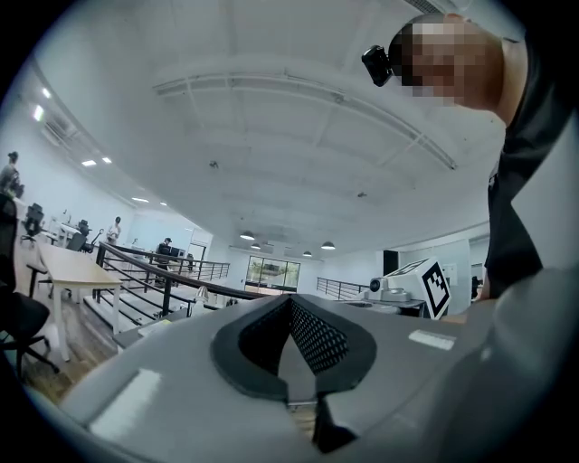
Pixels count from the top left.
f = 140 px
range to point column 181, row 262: 11 ft
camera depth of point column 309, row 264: 25 ft
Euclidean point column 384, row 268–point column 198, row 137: 21 ft
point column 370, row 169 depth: 9 ft
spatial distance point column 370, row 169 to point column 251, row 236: 13 ft
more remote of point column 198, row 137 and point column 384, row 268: point column 384, row 268
